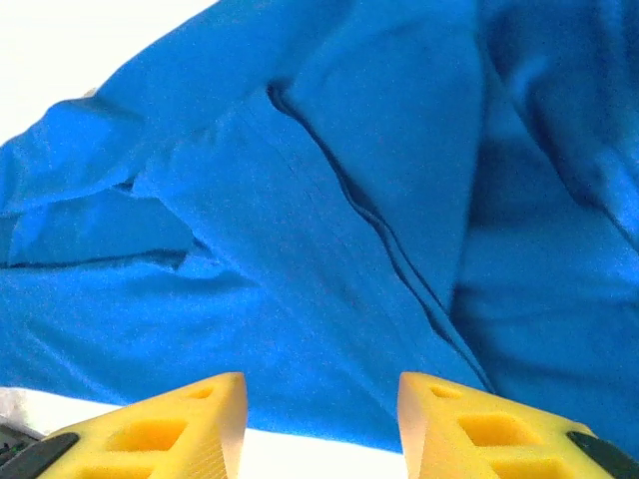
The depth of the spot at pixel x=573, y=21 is 13.0cm.
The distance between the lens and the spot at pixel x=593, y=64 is 12.7cm.
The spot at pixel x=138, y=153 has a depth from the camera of 25.9cm.
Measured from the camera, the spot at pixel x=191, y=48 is 22.5cm away.
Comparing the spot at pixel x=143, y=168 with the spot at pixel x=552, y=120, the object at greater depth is the spot at pixel x=143, y=168.
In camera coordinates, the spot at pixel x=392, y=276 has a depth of 16.6cm.
